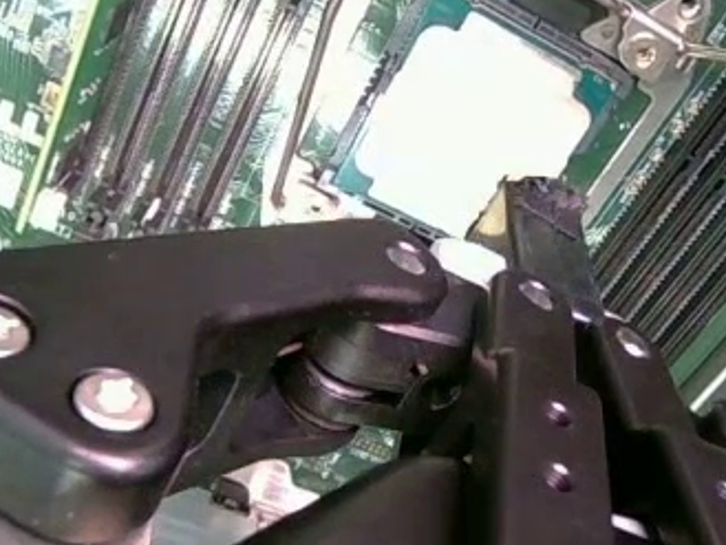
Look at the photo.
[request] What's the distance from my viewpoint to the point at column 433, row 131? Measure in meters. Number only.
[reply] 0.195
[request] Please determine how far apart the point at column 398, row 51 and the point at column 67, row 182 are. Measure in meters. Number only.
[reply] 0.080
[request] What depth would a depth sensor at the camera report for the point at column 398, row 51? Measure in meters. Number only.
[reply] 0.189
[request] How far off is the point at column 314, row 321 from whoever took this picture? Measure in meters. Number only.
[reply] 0.101
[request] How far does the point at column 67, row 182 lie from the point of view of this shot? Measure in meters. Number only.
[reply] 0.205
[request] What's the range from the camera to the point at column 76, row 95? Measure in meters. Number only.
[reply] 0.180
